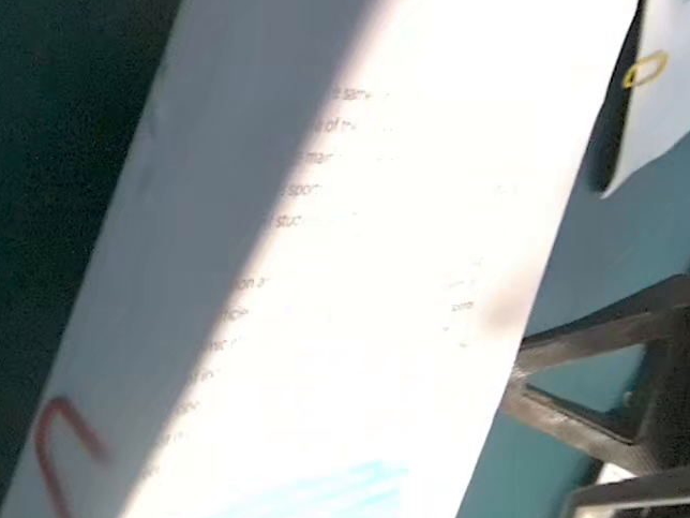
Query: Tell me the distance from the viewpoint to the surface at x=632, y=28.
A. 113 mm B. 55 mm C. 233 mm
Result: C
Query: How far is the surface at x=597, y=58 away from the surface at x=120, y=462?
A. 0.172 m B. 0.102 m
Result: B
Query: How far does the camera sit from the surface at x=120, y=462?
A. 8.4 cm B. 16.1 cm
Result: A
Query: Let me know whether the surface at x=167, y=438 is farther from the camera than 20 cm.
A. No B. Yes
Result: A
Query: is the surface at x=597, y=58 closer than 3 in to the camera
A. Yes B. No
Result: B
